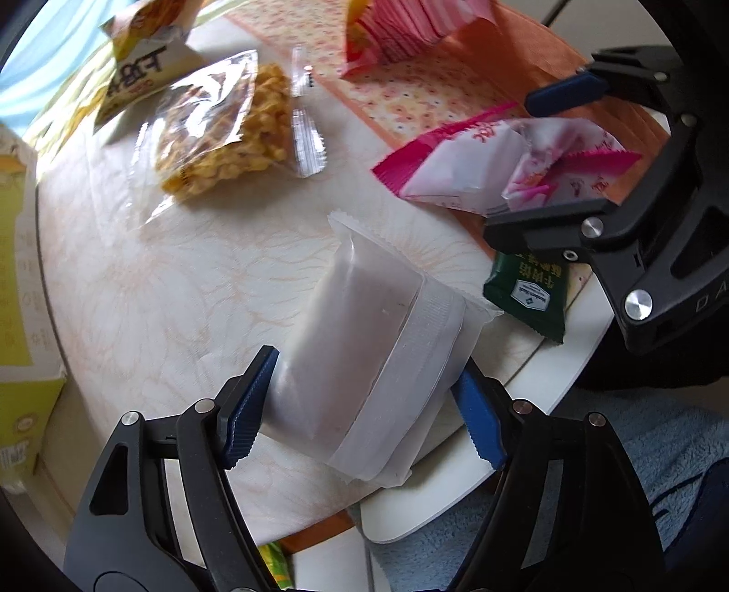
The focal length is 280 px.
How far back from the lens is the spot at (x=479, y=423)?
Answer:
approx. 7.6 centimetres
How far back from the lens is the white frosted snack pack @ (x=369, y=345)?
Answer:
approx. 9.1 centimetres
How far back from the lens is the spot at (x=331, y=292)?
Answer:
approx. 9.4 centimetres
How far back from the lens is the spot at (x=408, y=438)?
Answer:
approx. 9.1 centimetres
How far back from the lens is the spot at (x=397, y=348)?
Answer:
approx. 9.2 centimetres
